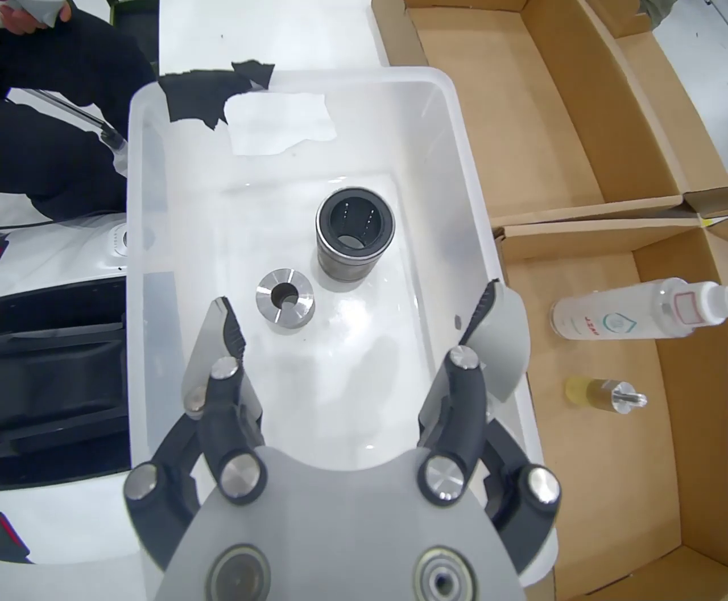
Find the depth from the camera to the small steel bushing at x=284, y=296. around 19.3 cm
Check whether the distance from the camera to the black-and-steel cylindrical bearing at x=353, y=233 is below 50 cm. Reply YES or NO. YES
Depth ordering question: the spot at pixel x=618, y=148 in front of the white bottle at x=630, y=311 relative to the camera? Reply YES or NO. NO
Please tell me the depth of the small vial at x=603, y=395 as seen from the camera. around 20.0 cm
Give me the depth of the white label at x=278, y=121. around 18.7 cm
